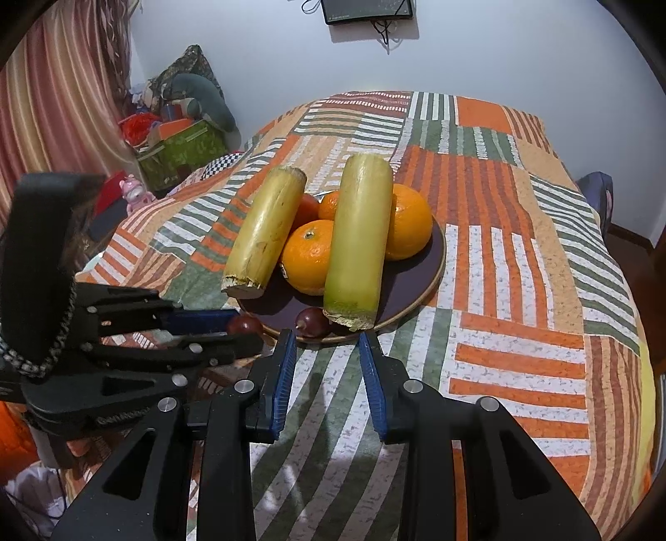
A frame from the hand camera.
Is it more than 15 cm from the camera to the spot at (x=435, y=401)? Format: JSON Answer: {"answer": false}
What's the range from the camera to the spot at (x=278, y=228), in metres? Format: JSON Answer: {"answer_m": 0.183}
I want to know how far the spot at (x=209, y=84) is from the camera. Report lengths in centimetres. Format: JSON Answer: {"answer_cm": 108.9}
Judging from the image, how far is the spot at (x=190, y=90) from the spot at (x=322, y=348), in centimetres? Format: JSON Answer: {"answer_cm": 164.8}
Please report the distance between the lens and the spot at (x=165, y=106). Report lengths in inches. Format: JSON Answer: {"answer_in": 42.7}
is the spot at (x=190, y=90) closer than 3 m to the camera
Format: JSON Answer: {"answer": true}
